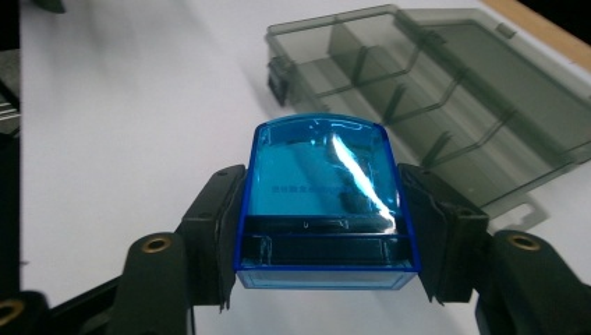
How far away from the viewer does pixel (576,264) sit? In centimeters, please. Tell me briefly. The depth of pixel (576,264) is 19.4 centimeters.
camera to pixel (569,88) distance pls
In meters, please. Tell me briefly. The range from the camera to pixel (569,88) is 0.294 meters.
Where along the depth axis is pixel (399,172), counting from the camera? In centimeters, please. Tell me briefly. The depth of pixel (399,172) is 9.4 centimeters.
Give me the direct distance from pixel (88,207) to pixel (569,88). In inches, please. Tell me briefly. The vector from pixel (88,207) to pixel (569,88) has a length of 16.6 inches.
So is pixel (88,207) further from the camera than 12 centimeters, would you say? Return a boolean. true
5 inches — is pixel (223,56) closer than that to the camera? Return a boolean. false
